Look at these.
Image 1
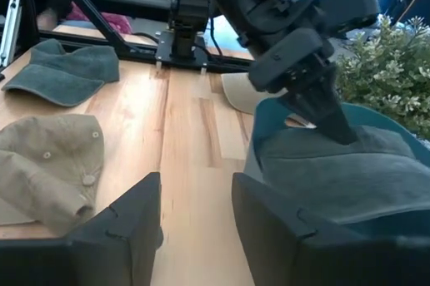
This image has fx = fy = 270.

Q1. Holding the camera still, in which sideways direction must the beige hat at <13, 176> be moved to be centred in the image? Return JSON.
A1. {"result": "right"}

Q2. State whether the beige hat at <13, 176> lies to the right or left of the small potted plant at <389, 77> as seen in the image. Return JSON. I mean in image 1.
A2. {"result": "left"}

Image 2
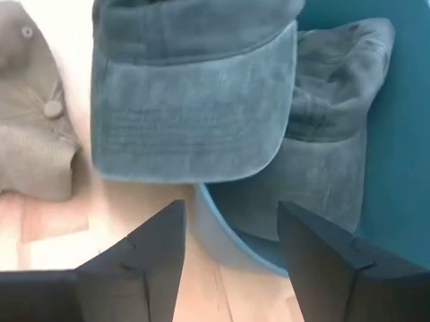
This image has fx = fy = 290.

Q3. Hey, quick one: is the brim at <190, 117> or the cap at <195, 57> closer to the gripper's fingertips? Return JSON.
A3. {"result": "brim"}

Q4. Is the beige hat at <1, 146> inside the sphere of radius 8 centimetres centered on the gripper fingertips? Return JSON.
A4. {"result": false}

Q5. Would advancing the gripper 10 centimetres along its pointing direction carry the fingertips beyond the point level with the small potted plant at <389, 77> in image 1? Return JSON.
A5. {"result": false}

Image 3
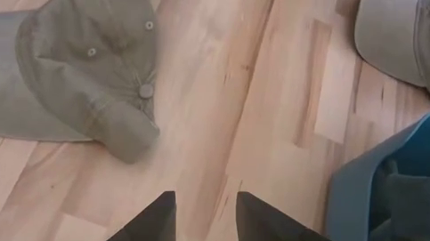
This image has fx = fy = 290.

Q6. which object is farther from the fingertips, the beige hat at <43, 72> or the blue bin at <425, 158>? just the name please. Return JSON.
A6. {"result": "blue bin"}

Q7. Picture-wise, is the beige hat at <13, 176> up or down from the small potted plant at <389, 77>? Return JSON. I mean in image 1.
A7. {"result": "down"}

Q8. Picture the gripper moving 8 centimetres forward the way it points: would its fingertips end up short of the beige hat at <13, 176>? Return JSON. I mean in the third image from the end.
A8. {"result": true}

